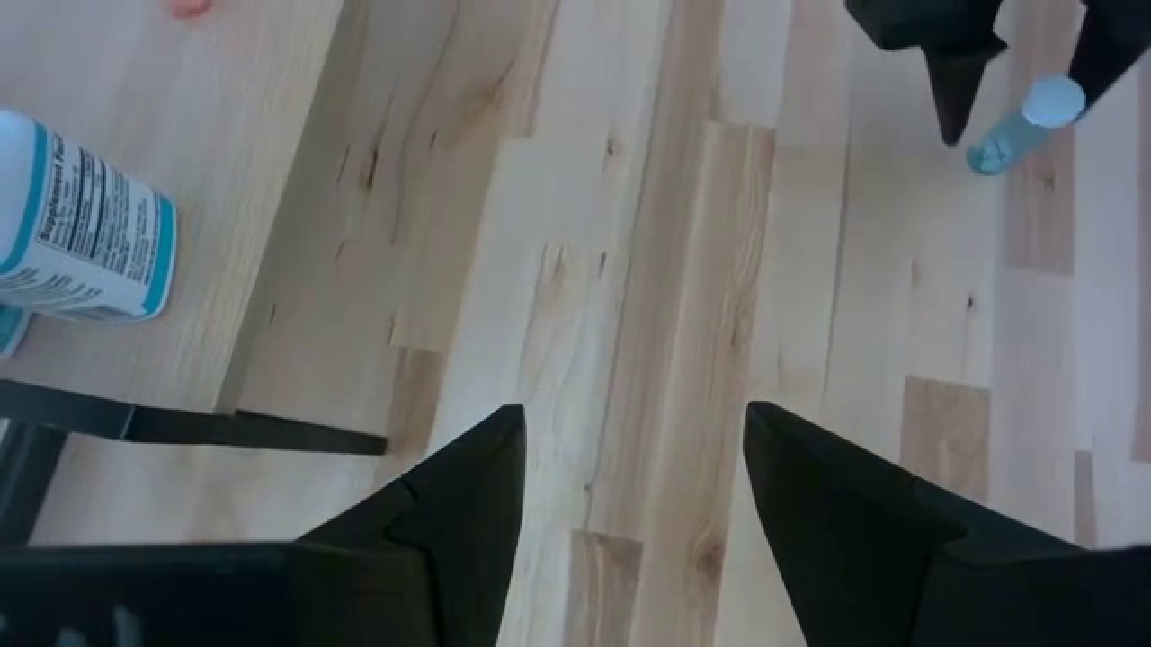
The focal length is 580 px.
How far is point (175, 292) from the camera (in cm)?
21.2
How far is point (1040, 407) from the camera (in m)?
0.32
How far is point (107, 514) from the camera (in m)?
0.35
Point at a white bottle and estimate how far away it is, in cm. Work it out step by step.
Location: (85, 218)
Opposite edges: (88, 151), (88, 320)
Size in pixels = 320 - 151 = 169 px
Actual size ≈ 5.5 cm
Distance from the camera = focal length · actual size / size in pixels = 580 · 5.5 / 169 = 18.9 cm
